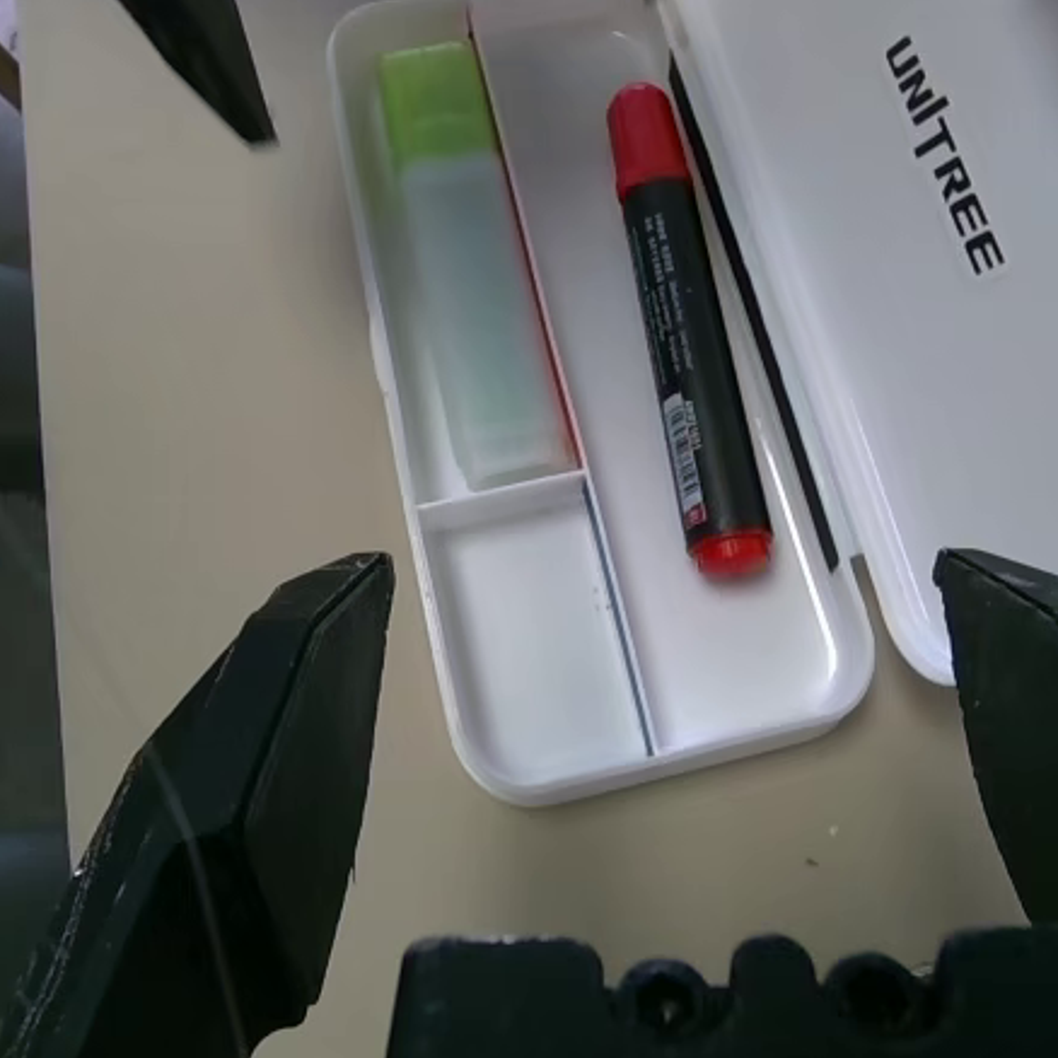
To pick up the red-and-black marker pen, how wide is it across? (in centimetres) 1.7 centimeters.
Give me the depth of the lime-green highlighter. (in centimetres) 22.3 centimeters.
